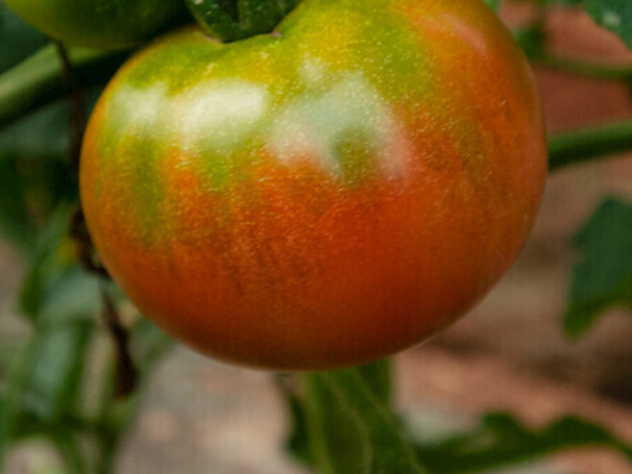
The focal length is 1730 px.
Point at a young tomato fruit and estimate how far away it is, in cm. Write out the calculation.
Location: (319, 169)
Opposite edges: (103, 253), (536, 92)
Size in pixels = sqrt((536 - 103)^2 + (253 - 92)^2) = 462 px
Real size: about 7.2 cm
Distance from the camera = focal length * real size / size in pixels = 1730 * 7.2 / 462 = 27.0 cm
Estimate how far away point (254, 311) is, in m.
0.273
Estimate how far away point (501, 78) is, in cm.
27.6
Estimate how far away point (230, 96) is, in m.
0.268
